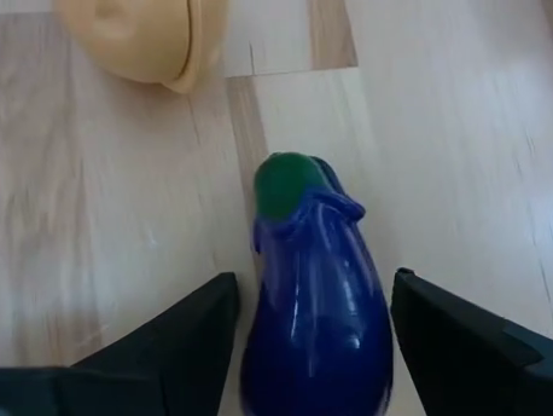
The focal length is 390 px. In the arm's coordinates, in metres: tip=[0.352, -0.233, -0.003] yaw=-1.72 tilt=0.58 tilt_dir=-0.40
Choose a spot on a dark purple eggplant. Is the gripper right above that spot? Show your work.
Dark purple eggplant: pixel (312, 327)
Spot straight below the gripper: (309, 290)
Gap right in the image ≈ -0.006 m
Gap up in the image ≈ -0.009 m
Image right, in the arm's axes = (cos(yaw), sin(yaw)) = (cos(-1.72), sin(-1.72)) = (-0.149, -0.989)
Image up, in the arm's axes = (-sin(yaw), cos(yaw)) = (0.989, -0.149)
Move = gap right × image right + gap up × image up = -0.006 × (-0.149, -0.989) + (-0.009) × (0.989, -0.149) = (-0.008, 0.007) m
New position = tip + move = (0.352, -0.233) + (-0.008, 0.007) = (0.344, -0.226) m
Distance to move = √((-0.008)² + 0.007²) = 0.011 m
Lined up (within 0.02 m)? 0.011 < 0.02, so yes
